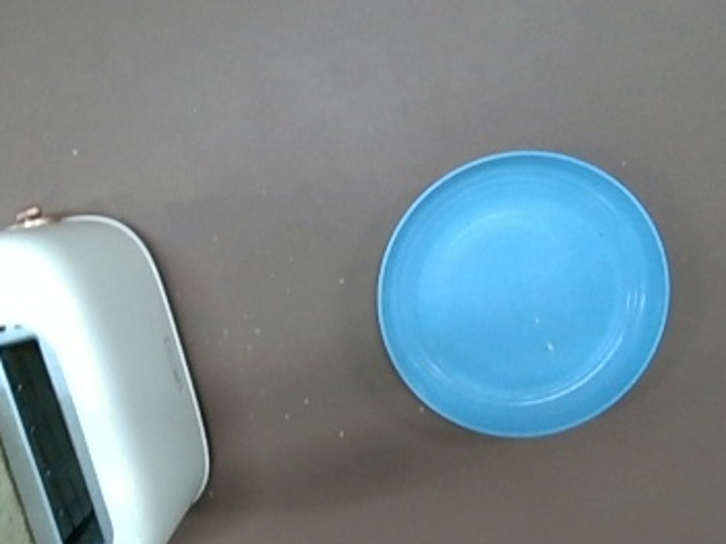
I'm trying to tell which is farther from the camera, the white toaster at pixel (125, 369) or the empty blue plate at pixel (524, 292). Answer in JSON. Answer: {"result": "empty blue plate"}
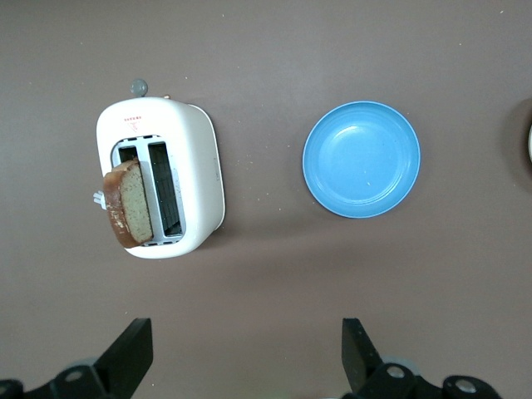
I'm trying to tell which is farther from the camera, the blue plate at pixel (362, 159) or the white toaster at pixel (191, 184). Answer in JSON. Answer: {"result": "blue plate"}
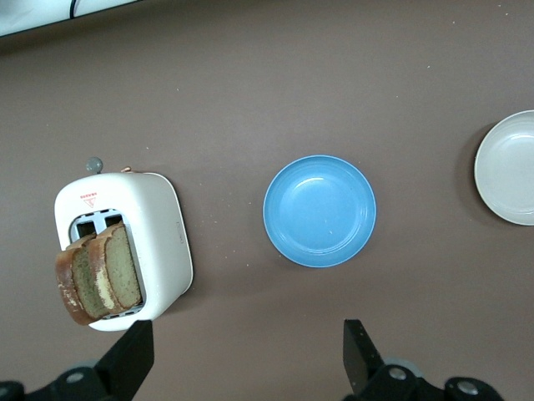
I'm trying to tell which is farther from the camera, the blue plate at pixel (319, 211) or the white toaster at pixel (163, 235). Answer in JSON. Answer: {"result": "blue plate"}
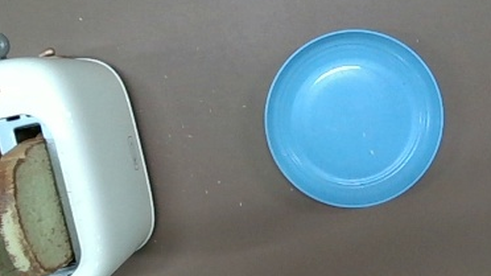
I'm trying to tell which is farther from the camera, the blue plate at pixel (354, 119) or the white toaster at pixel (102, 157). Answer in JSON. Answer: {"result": "blue plate"}
